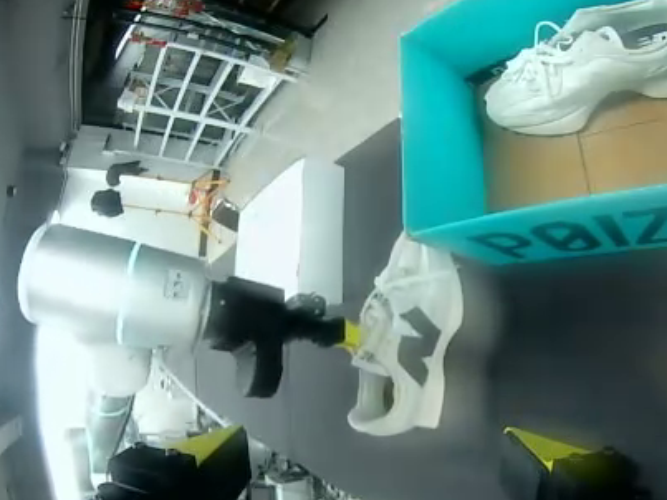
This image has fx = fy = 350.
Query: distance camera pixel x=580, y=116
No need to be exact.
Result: 30cm
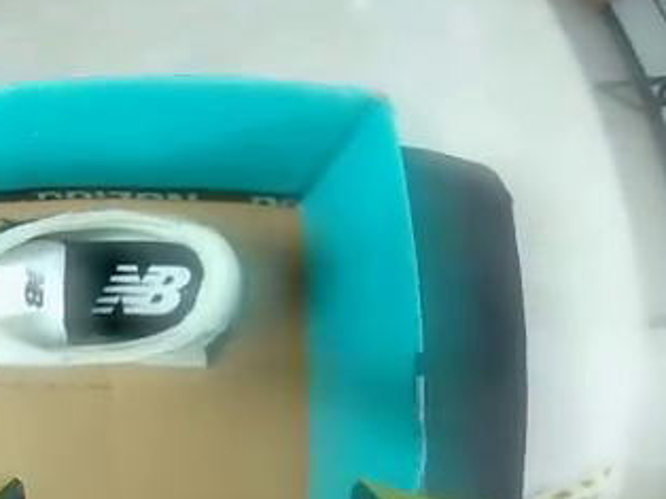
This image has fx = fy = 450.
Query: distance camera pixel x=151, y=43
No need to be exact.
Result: 40cm
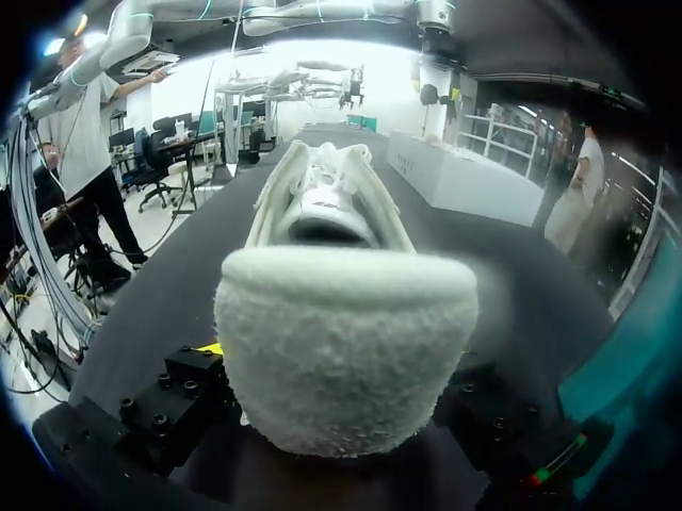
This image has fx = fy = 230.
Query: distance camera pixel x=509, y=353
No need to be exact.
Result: 13cm
